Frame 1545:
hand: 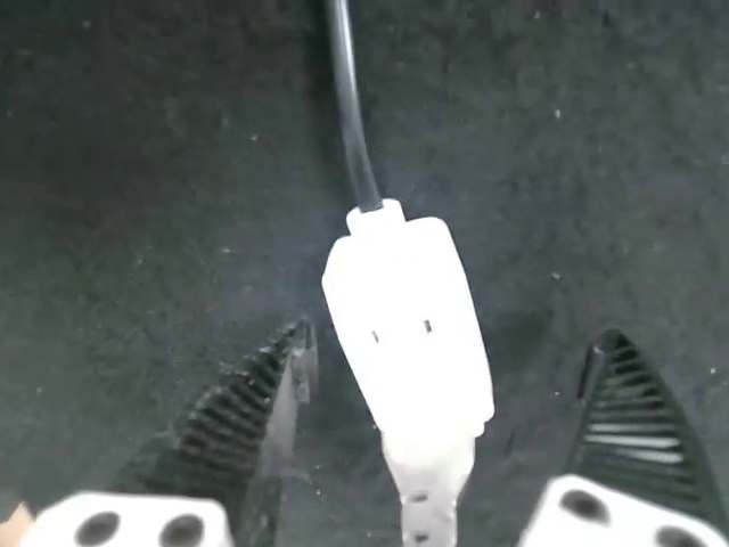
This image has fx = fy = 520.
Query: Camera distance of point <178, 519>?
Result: approx. 0.073 m
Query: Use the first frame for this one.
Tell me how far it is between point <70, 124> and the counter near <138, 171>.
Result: approx. 0.016 m
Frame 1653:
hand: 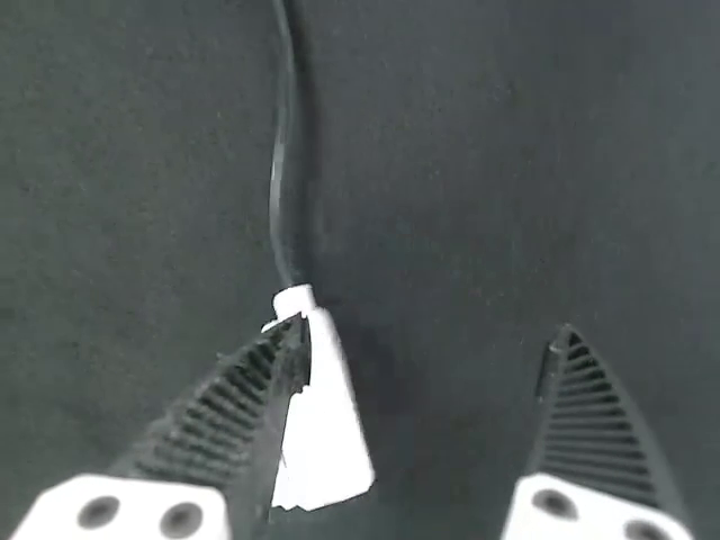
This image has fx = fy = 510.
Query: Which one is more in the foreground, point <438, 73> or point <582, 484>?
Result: point <582, 484>
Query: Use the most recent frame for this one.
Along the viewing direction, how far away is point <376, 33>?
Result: approx. 0.153 m
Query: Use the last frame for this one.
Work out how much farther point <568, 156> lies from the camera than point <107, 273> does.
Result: approx. 0.022 m
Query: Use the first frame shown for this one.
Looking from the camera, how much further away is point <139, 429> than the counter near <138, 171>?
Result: approx. 0.035 m
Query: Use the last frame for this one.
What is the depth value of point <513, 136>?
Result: approx. 0.162 m
